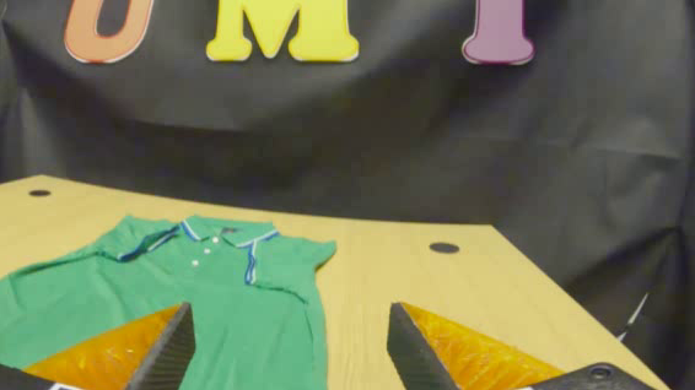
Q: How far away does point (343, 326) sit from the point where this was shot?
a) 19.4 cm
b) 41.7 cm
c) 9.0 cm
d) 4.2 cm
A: b
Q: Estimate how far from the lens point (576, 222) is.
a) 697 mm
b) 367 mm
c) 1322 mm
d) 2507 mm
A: a
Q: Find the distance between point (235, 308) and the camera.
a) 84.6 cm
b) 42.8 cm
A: b
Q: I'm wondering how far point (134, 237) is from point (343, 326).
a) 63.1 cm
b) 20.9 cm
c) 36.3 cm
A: c
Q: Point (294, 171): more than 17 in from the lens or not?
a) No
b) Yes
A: b
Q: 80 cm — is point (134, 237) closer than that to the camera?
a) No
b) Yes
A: b
